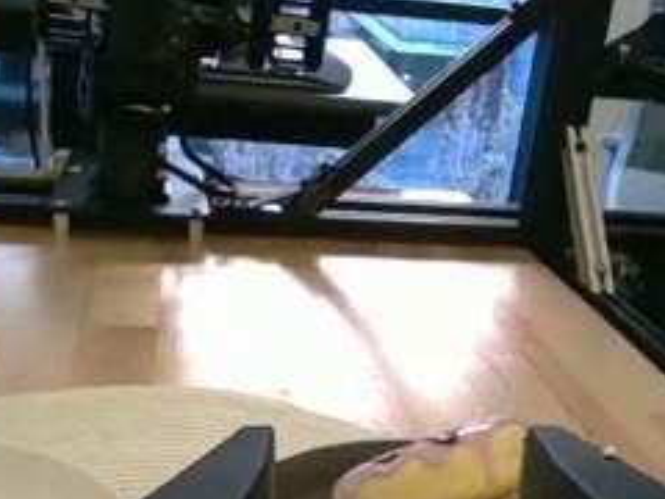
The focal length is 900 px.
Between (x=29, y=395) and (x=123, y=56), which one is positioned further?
(x=123, y=56)

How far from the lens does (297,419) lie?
0.461 metres

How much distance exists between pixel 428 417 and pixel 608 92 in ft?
1.357

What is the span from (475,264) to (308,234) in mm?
139

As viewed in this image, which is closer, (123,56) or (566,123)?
(123,56)

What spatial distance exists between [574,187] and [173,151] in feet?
1.157

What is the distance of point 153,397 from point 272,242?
286mm

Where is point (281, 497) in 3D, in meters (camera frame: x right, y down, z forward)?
(-0.021, 0.103, 0.367)

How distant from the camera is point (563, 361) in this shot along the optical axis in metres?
0.567

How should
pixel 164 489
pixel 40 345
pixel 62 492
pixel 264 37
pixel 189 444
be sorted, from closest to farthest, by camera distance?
pixel 164 489 → pixel 62 492 → pixel 189 444 → pixel 40 345 → pixel 264 37

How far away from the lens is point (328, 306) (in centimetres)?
61.8

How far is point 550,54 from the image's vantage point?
2.345ft

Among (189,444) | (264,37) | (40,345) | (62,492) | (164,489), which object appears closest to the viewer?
(164,489)

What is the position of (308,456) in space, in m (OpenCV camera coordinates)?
(-0.010, 0.090, 0.383)

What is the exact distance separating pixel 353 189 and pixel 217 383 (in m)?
0.348

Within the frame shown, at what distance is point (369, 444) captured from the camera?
1.305 feet

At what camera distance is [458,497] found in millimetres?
316

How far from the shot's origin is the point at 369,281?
67.5 centimetres

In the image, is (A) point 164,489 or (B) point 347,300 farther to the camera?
(B) point 347,300

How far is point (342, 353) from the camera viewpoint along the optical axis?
54.9 centimetres

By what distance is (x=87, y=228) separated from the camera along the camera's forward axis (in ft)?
2.370

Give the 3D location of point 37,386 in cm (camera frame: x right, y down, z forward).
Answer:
(-15.7, 7.3, 47.1)

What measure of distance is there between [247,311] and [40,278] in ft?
0.492
